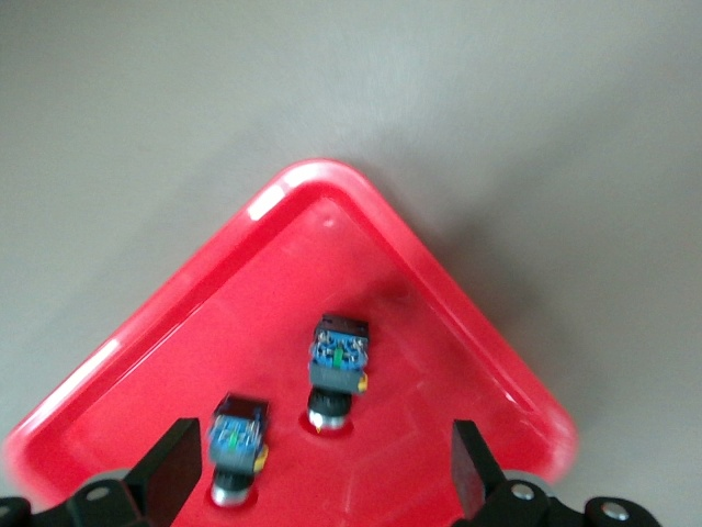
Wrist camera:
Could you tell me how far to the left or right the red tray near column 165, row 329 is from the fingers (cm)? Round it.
It comes to 12 centimeters left.
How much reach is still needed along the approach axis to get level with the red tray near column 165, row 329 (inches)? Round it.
Close to 5 inches.
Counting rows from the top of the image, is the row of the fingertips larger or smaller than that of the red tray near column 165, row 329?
The row number is larger for the fingertips.
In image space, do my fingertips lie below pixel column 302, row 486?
No.
